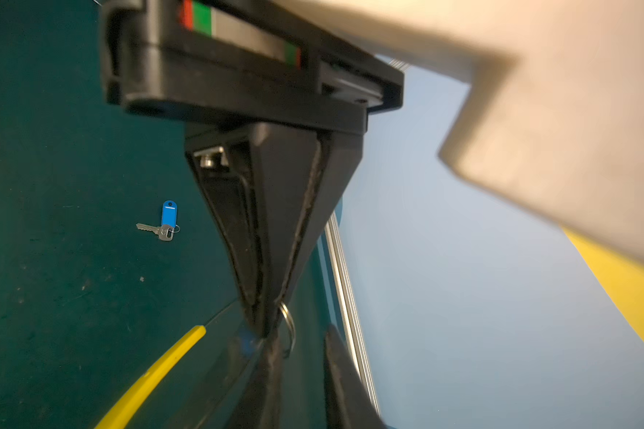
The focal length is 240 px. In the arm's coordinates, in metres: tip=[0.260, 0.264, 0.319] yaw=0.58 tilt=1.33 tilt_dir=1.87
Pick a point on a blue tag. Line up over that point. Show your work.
Blue tag: pixel (170, 206)
Where the gripper would land: (59, 399)
Gap right in the image ~ 0.023 m
Gap up in the image ~ 0.252 m
Image right, in the arm's axes = (cos(yaw), sin(yaw)) = (cos(0.58), sin(0.58)) = (0.836, 0.548)
Image up, in the arm's axes = (-sin(yaw), cos(yaw)) = (-0.548, 0.836)
Move = gap right * image right + gap up * image up = 0.023 * (0.836, 0.548) + 0.252 * (-0.548, 0.836) = (-0.119, 0.223) m
Goal = tip + move = (0.260, 0.264) + (-0.119, 0.223) = (0.141, 0.487) m
Distance to move = sqrt((-0.119)**2 + 0.223**2) = 0.253 m
Lined up before moving (within 0.02 m)? 0.253 >= 0.02, so no
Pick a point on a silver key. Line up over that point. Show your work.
Silver key: pixel (165, 232)
Where the gripper would land: (59, 399)
Gap right in the image ~ 0.031 m
Gap up in the image ~ 0.204 m
Image right, in the arm's axes = (cos(yaw), sin(yaw)) = (cos(0.58), sin(0.58)) = (0.836, 0.548)
Image up, in the arm's axes = (-sin(yaw), cos(yaw)) = (-0.548, 0.836)
Move = gap right * image right + gap up * image up = 0.031 * (0.836, 0.548) + 0.204 * (-0.548, 0.836) = (-0.086, 0.188) m
Goal = tip + move = (0.260, 0.264) + (-0.086, 0.188) = (0.174, 0.452) m
Distance to move = sqrt((-0.086)**2 + 0.188**2) = 0.207 m
Lined up before moving (within 0.02 m)? 0.207 >= 0.02, so no
